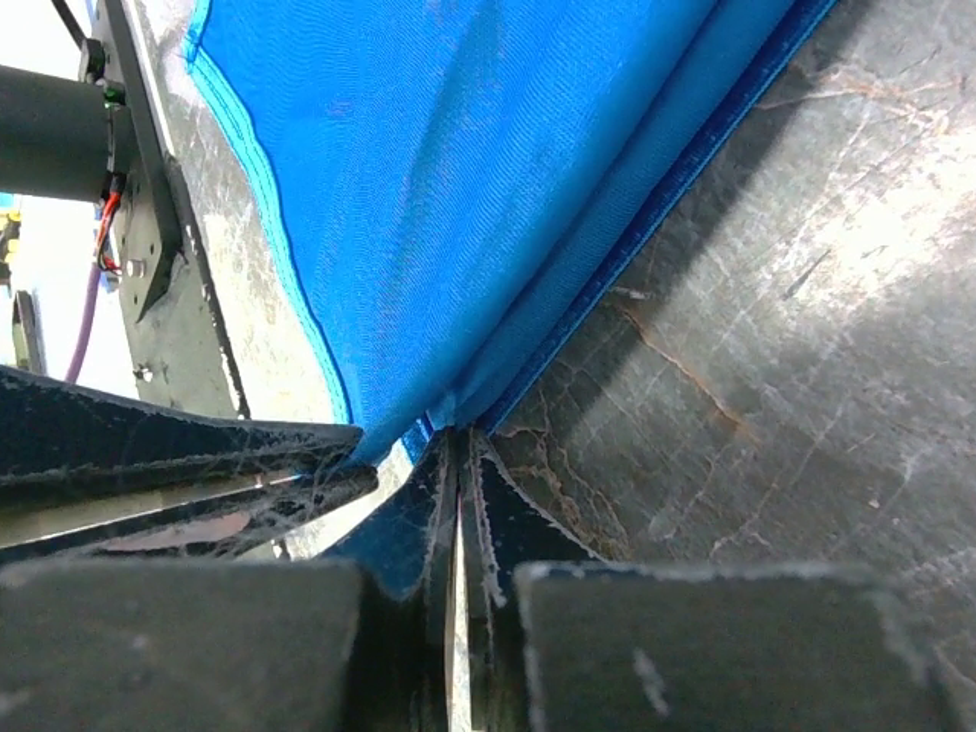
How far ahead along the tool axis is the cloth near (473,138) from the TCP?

0.034 m or so.

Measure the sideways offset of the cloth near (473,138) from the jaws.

My estimate is 0.003 m right.

